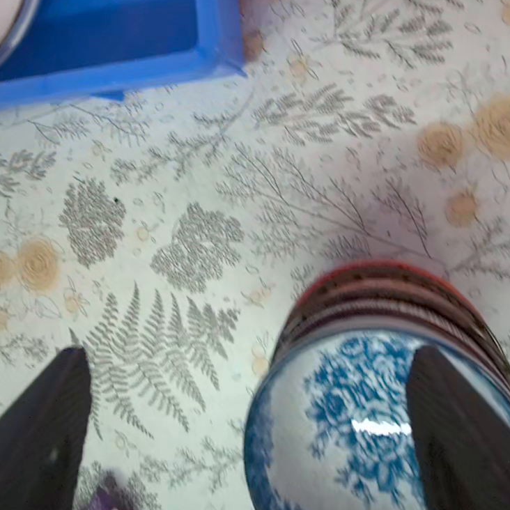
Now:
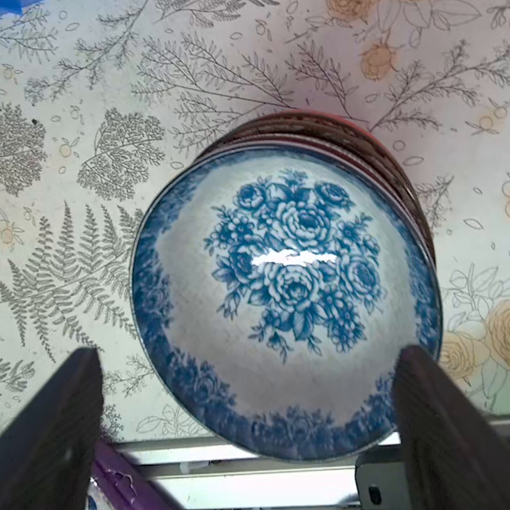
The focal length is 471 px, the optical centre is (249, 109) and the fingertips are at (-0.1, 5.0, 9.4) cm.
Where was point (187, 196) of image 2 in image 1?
[298, 341]
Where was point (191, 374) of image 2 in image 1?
out of view
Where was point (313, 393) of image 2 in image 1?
out of view
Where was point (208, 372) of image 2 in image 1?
out of view
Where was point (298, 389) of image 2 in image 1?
out of view
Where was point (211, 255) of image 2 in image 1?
[307, 394]
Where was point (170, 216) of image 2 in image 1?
[282, 361]
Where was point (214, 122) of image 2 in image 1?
[294, 235]
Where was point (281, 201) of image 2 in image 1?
[381, 354]
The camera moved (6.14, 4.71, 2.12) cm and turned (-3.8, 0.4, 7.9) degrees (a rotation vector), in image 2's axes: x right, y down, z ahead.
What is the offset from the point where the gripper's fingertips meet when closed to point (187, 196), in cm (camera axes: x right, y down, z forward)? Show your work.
In image 1: (298, 341)
Lens distortion: small
Corrected for the turn = (298, 341) rotated by (3.8, -0.4, -7.9) degrees = (322, 295)
Shift in x = 322 − 187 = 135 px
Pixels from centre = 322 − 249 = 73 px
Depth = (focal length × move right − pixels from centre × move ahead) ÷ shift = (471 × 6.14 − 73 × 2.12) ÷ 135 = (2891.94 − 154.76) ÷ 135 = 2737.18 ÷ 135 = 20.3 cm
Right of the camera ≈ -2.7 cm
Down from the camera ≈ 3.5 cm
Offset = (right, down, depth) − fingertips = (-2.7, 3.5, 20.3) − (-0.1, 5.0, 9.4) = (-2.6, -1.5, 10.9) cm
Is that point where the fingertips would close? no
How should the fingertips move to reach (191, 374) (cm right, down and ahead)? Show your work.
In image 1: out of view, so can't triangulate
Depth ≈ 19.8 cm
Right of the camera ≈ -2.4 cm
Down from the camera ≈ 10.4 cm
Offset = (right, down, depth) − fingertips = (-2.4, 10.4, 19.8) − (-0.1, 5.0, 9.4) = (-2.3, 5.4, 10.4) cm
Is that point where the fingertips would close? no
